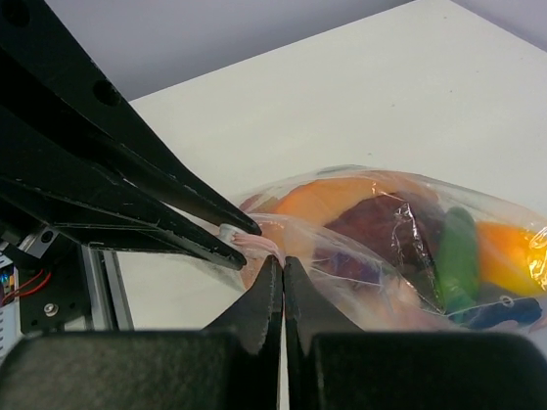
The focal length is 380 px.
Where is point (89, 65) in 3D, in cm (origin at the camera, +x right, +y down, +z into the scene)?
(-6.4, -4.8, 13.5)

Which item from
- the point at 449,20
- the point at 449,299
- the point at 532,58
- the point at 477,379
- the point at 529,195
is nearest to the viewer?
the point at 477,379

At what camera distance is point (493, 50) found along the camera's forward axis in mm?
607

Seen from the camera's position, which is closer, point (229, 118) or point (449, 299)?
point (449, 299)

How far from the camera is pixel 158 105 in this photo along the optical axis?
0.63 meters

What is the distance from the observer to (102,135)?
14.2cm

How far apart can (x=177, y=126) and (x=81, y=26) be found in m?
0.20

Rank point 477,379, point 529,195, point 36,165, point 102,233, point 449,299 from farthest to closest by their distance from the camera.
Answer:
point 529,195 > point 449,299 > point 102,233 > point 36,165 > point 477,379

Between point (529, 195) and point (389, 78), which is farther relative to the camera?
point (389, 78)

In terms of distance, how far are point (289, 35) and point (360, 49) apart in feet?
0.50

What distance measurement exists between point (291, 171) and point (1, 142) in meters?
0.40

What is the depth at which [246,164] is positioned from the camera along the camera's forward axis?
51.9 cm

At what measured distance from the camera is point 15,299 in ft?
1.42

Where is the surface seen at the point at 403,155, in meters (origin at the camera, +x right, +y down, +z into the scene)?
(0.169, -0.065, 0.493)

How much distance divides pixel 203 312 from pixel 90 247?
0.23 meters

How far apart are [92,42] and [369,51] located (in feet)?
1.46

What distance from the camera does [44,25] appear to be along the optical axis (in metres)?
0.12

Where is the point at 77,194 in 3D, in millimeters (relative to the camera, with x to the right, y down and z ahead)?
(-67, -4, 133)

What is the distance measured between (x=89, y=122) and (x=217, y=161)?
393 millimetres

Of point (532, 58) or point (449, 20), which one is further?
point (449, 20)

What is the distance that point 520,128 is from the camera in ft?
1.62

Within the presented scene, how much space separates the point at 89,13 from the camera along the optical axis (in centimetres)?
57.4

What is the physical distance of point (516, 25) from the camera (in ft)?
2.06
